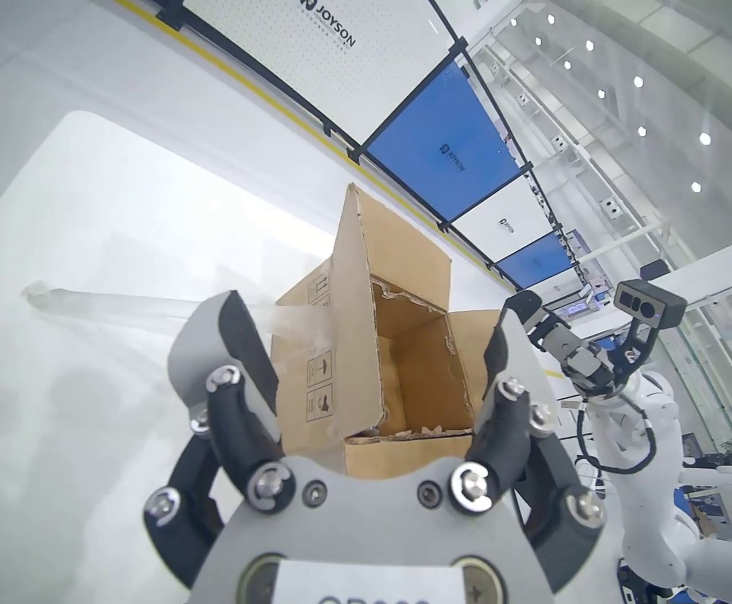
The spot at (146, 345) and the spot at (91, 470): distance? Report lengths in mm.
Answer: around 133 millimeters
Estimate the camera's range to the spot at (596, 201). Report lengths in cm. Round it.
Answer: around 579 centimeters
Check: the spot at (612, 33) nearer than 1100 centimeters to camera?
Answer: yep
